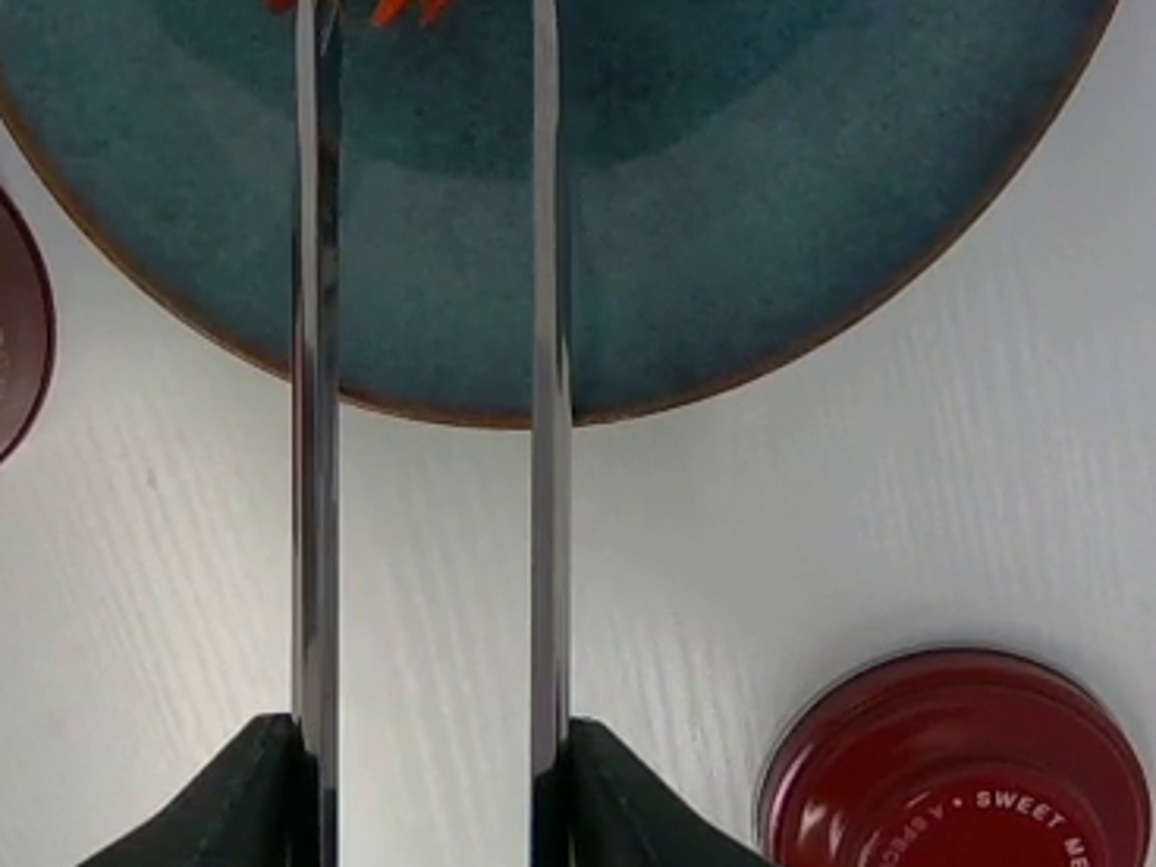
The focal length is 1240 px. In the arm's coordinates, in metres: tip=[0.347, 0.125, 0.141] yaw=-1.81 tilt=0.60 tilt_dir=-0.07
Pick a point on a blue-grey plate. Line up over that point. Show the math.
Blue-grey plate: pixel (830, 23)
Going straight down, the gripper lands at: (502, 512)
Gap right in the image ≈ 0.062 m
Gap up in the image ≈ 0.097 m
Image right, in the arm's axes = (cos(yaw), sin(yaw)) = (cos(-1.81), sin(-1.81)) = (-0.237, -0.972)
Image up, in the arm's axes = (-sin(yaw), cos(yaw)) = (0.972, -0.237)
Move = gap right × image right + gap up × image up = 0.062 × (-0.237, -0.972) + 0.097 × (0.972, -0.237) = (0.080, -0.083) m
Target = tip + move = (0.347, 0.125) + (0.080, -0.083) = (0.427, 0.042) m
Distance to move = √(0.080² + (-0.083)²) = 0.115 m
Already lined up (within 0.02 m)? 0.115 ≥ 0.02, so no
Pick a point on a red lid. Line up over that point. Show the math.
Red lid: pixel (956, 793)
Going straight down, the gripper lands at: (502, 512)
Gap right in the image ≈ 0.097 m
Gap up in the image ≈ -0.053 m
Image right, in the arm's axes = (cos(yaw), sin(yaw)) = (cos(-1.81), sin(-1.81)) = (-0.237, -0.972)
Image up, in the arm's axes = (-sin(yaw), cos(yaw)) = (0.972, -0.237)
Move = gap right × image right + gap up × image up = 0.097 × (-0.237, -0.972) + (-0.053) × (0.972, -0.237) = (-0.075, -0.082) m
Target = tip + move = (0.347, 0.125) + (-0.075, -0.082) = (0.272, 0.043) m
Distance to move = √((-0.075)² + (-0.082)²) = 0.111 m
Already lined up (within 0.02 m)? 0.111 ≥ 0.02, so no
